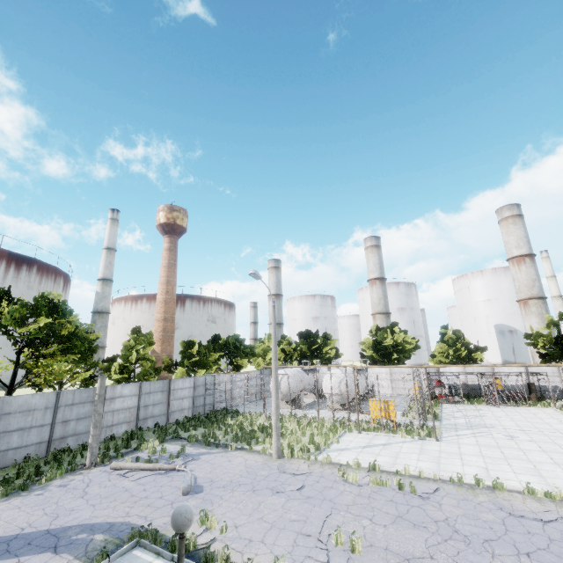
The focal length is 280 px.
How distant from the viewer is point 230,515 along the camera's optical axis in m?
10.0

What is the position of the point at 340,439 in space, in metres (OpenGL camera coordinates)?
(3.94, -10.47, -18.67)

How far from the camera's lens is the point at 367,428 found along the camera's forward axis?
782 inches

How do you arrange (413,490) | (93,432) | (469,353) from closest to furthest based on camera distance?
(413,490)
(93,432)
(469,353)

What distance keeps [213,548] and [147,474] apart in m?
7.27

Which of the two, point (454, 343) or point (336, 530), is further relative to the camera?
point (454, 343)

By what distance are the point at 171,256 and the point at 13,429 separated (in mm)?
56046

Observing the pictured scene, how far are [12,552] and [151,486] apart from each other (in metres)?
4.85

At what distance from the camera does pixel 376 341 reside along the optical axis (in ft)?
143

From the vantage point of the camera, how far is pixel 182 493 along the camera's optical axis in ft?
38.1

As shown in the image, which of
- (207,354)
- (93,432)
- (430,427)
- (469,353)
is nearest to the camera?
(93,432)

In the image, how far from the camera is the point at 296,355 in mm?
46000

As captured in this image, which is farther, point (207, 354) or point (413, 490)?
point (207, 354)

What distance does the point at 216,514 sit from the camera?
1018cm

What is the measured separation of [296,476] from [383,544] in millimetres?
5541

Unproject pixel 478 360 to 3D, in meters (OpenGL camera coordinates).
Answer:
(25.83, -10.30, -36.81)

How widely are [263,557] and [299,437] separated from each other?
1195 cm

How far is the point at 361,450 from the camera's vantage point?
53.6 ft

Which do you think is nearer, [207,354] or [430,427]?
[430,427]

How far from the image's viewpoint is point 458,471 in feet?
43.3

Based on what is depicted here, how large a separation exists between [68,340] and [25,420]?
5.17m

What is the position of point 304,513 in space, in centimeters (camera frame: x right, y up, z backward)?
(83, -829, -1006)

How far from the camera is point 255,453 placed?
54.0 feet
